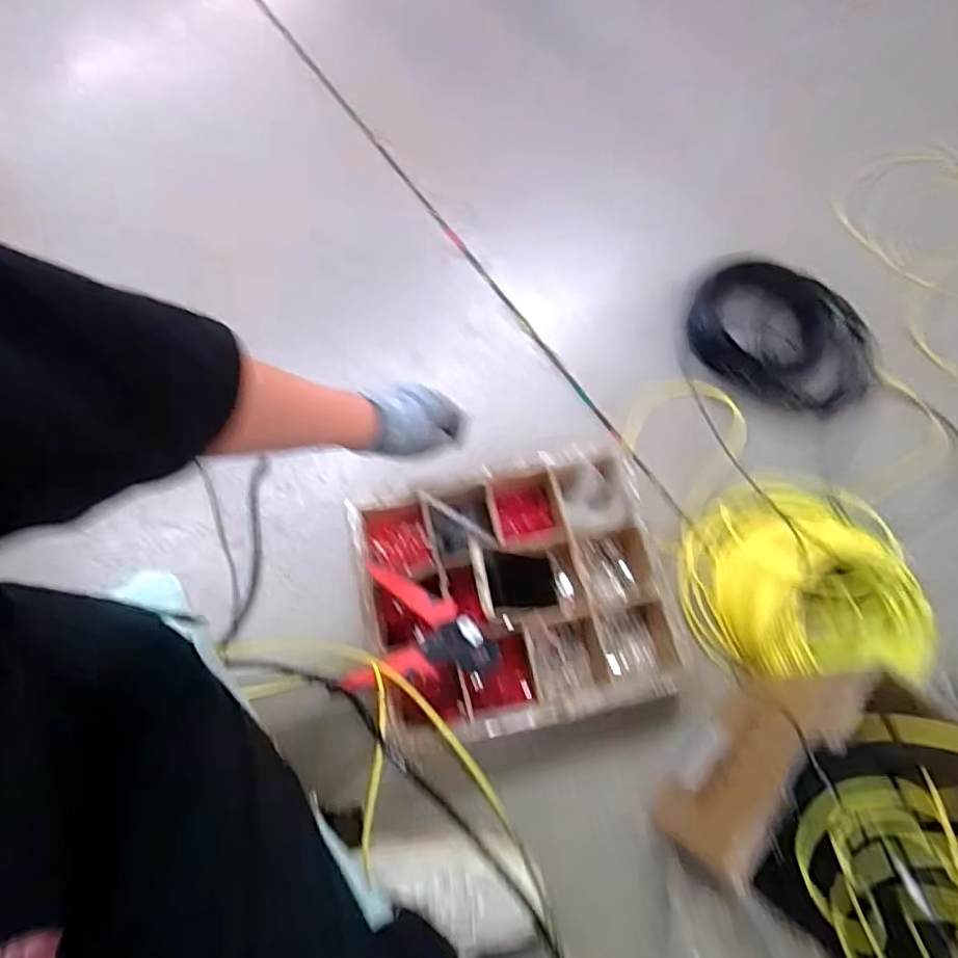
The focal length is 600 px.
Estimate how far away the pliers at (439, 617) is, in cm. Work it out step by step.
Opposite edges: (352, 671), (485, 671)
Real span parallel to the image plane ≈ 13.9 cm
Apparent span = 485 - 352 = 133 px
Depth = focal length × real span / apparent span = 600 × 13.9 / 133 = 62.7 cm
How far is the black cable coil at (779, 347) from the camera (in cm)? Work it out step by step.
Opposite edges: (695, 289), (870, 386)
Real span parallel to the image plane ≈ 28.0 cm
Apparent span = √((870 - 695)² + (386 - 289)²) = 200 px
Depth = focal length × real span / apparent span = 600 × 28.0 / 200 = 84.0 cm
